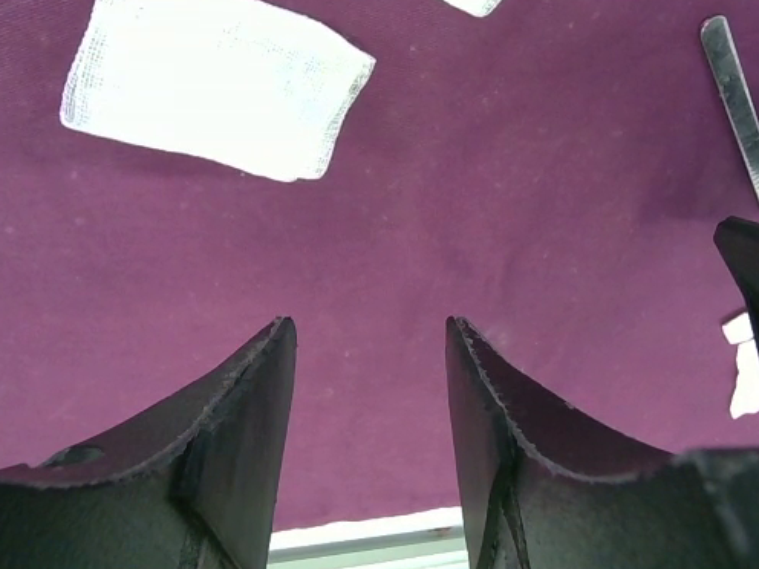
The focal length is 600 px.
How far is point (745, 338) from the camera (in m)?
0.30
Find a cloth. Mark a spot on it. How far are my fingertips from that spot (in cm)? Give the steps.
Where the fingertips would meet: pixel (371, 325), depth ~ 14.8 cm
Cloth: pixel (188, 68), depth ~ 15.3 cm
Ahead = object depth - fingertip depth = 15.3 - 14.8 = 0.5 cm
Right of the fingertips ~ -4.7 cm
Down from the fingertips ~ -6.5 cm
Total distance = sqrt(ahead**2 + right**2 + down**2) = sqrt(0.5**2 + (-4.7)**2 + (-6.5)**2) = 8.0 cm
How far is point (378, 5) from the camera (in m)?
0.15
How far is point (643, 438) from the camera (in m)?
0.35
